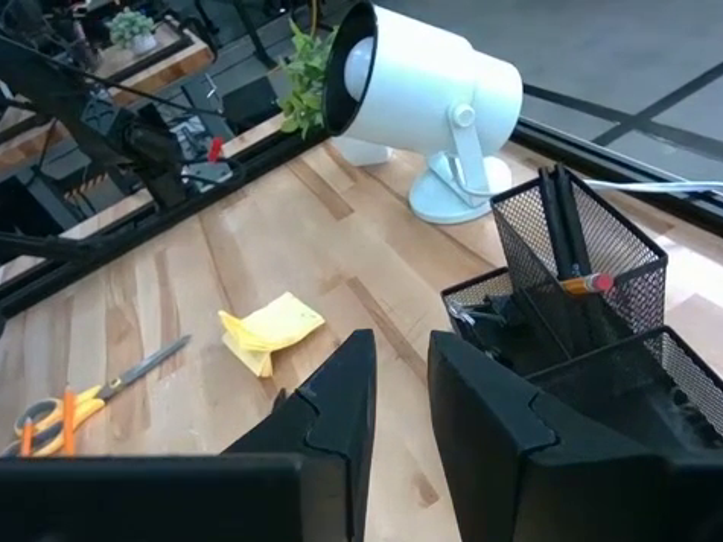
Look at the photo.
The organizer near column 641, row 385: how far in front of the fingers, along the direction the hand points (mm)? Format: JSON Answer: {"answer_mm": 156}
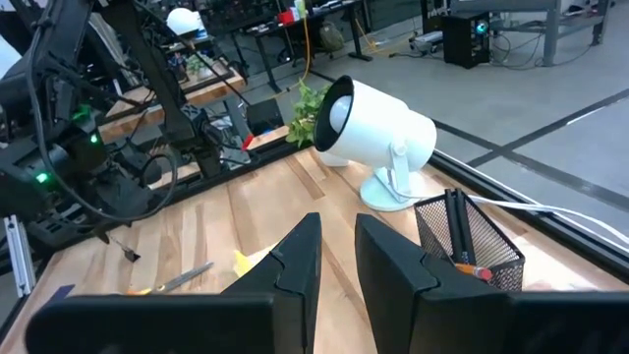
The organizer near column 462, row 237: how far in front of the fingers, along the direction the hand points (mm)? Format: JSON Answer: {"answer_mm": 180}
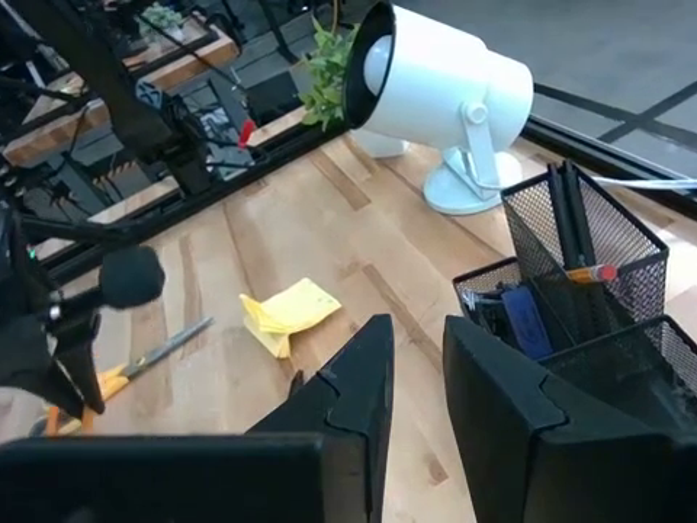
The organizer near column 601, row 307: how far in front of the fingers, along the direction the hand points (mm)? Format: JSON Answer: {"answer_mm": 143}
